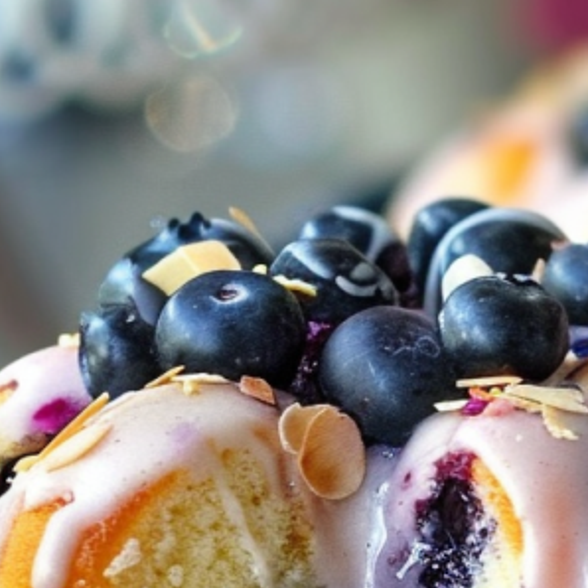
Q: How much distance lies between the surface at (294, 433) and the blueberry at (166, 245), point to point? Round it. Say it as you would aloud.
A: three centimetres
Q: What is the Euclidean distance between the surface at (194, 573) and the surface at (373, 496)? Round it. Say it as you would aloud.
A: two centimetres
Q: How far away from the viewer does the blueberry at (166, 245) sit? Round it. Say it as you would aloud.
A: forty-two centimetres
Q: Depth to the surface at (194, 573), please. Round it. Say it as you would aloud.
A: forty centimetres
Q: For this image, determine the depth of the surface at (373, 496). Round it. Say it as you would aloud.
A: forty centimetres
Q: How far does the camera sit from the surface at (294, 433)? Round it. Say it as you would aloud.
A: forty centimetres
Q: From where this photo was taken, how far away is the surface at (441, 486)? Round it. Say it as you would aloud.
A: forty centimetres
